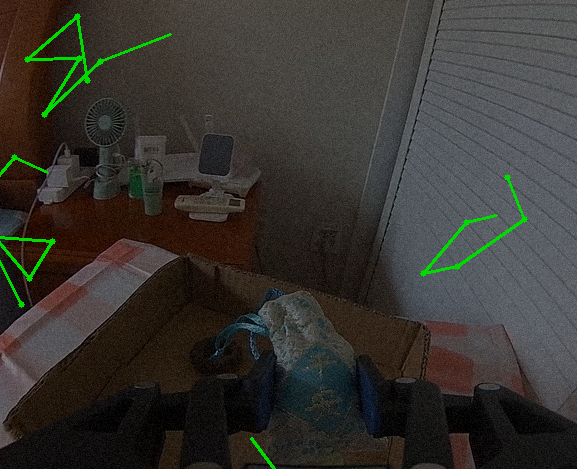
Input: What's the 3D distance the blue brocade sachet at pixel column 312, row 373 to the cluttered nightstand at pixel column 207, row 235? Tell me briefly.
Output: ~57.0cm
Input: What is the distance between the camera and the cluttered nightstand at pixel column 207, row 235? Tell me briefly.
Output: Approximately 66.9cm.
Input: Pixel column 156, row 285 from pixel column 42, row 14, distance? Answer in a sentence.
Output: That's roughly 73.5cm.
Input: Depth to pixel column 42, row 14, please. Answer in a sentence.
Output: I'd estimate 60.3cm.
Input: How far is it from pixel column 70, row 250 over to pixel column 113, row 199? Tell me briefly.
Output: Best guess: 19.9cm.
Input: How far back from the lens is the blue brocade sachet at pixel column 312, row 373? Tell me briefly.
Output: Roughly 12.1cm from the viewpoint.
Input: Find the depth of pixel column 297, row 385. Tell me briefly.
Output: 12.1cm.
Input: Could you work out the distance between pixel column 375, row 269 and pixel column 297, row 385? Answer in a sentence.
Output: I'd say 93.8cm.
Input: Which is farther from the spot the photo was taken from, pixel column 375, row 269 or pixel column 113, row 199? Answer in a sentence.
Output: Pixel column 375, row 269 is more distant.
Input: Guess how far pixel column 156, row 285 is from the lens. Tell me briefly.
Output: 34.3cm.
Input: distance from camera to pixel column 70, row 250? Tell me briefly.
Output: Depth: 58.5cm.
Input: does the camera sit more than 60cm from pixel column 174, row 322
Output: no
